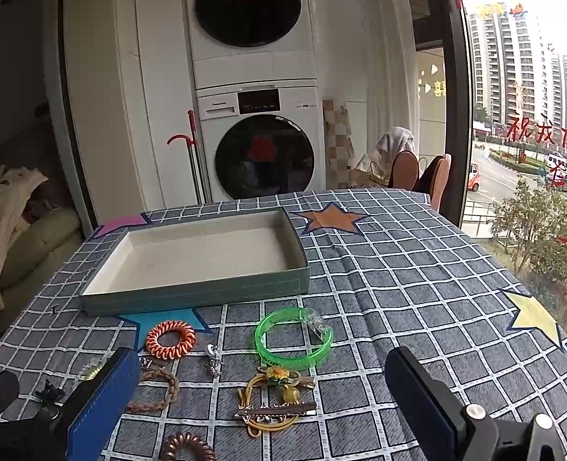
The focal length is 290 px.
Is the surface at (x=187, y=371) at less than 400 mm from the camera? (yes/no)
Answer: Yes
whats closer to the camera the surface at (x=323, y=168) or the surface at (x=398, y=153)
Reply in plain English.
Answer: Of the surface at (x=323, y=168) and the surface at (x=398, y=153), the camera is closer to the surface at (x=398, y=153).
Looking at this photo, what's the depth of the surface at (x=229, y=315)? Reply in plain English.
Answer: The z-distance from the camera to the surface at (x=229, y=315) is 305 mm.
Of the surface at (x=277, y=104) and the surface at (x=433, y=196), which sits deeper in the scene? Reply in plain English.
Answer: Between the surface at (x=277, y=104) and the surface at (x=433, y=196), the one lying at greater depth is the surface at (x=277, y=104).
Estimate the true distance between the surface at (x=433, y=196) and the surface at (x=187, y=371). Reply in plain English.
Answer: The estimated distance from the surface at (x=187, y=371) to the surface at (x=433, y=196) is 1014 mm.
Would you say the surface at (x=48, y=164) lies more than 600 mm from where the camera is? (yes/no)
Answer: Yes
